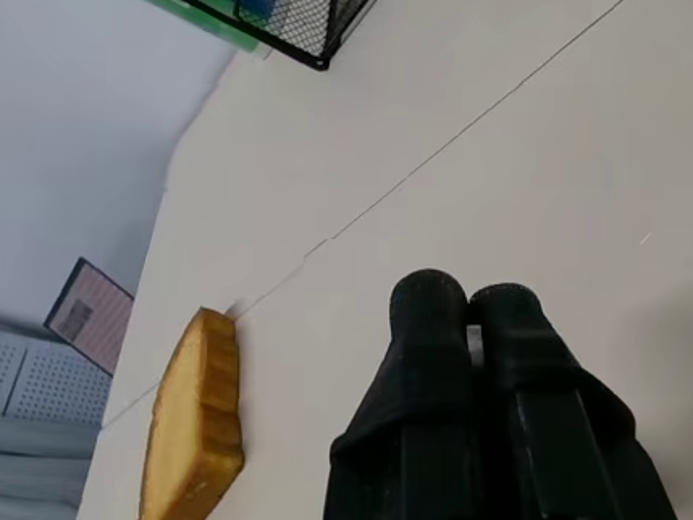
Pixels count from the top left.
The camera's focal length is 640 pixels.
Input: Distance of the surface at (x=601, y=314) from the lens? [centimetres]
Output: Looks like 15.2 cm.
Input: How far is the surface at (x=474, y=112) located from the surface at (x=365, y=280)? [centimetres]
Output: Around 8.2 cm, point to point.
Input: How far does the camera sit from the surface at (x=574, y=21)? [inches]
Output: Its depth is about 8.0 in.
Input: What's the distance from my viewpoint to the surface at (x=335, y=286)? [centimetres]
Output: Roughly 29.6 cm from the viewpoint.
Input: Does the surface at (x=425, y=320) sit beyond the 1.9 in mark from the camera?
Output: yes
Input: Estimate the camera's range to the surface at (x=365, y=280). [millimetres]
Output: I'd estimate 271 mm.
